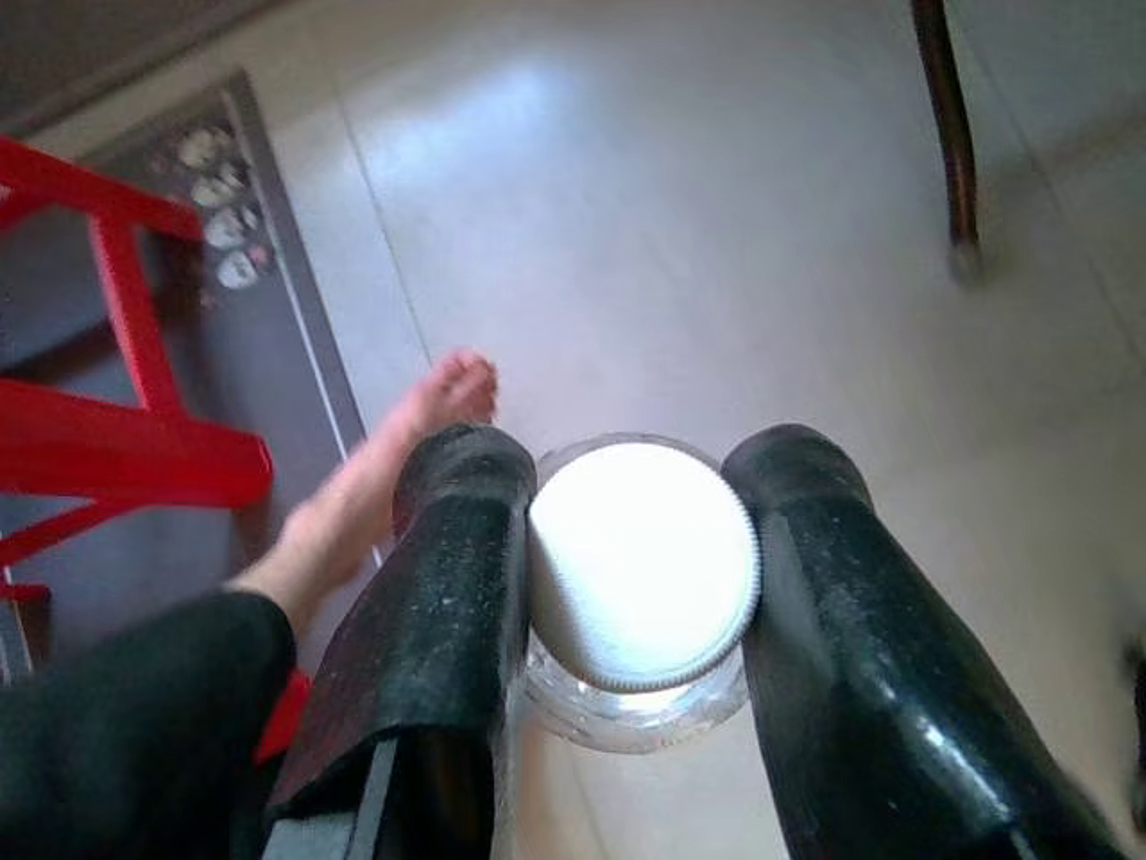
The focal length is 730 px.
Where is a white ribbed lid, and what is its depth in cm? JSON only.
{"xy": [641, 538], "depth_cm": 8.1}
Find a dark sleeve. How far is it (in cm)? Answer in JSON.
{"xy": [126, 742], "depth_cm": 31.4}
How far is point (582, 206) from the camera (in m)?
0.71
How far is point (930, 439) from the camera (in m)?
0.62
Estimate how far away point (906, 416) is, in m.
0.63
